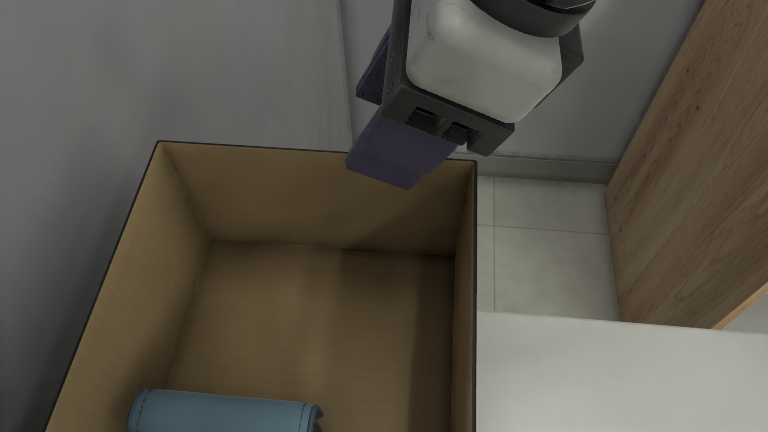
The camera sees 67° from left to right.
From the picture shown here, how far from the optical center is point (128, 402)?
12.92 inches

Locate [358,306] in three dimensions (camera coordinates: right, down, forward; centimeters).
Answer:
(-1.8, 6.4, 40.7)

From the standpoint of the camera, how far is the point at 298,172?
0.357 m

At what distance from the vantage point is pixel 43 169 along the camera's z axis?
0.310 metres

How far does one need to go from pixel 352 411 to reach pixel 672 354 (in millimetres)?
217

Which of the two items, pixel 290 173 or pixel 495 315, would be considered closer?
pixel 290 173

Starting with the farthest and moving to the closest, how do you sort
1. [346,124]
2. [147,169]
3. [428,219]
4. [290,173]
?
[346,124] > [428,219] > [290,173] > [147,169]

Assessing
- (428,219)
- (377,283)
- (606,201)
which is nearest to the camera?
(428,219)

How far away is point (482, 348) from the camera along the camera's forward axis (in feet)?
1.290

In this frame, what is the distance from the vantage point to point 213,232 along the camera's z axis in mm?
430

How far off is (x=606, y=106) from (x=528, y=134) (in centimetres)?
20.1

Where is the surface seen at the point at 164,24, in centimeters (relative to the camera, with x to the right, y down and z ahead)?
(-16.5, -14.4, 43.6)

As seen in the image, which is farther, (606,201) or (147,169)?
(606,201)

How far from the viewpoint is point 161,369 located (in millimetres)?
369

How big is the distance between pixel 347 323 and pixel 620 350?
0.186m

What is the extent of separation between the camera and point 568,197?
5.277 feet

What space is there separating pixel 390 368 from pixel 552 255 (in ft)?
3.964

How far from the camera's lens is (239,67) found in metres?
0.614

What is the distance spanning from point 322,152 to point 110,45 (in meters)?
0.156

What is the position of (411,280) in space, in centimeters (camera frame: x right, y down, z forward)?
(2.0, 4.6, 41.7)

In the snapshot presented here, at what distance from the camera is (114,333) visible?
1.008ft

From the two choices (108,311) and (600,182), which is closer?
(108,311)

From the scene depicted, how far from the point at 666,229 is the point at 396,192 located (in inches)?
39.19
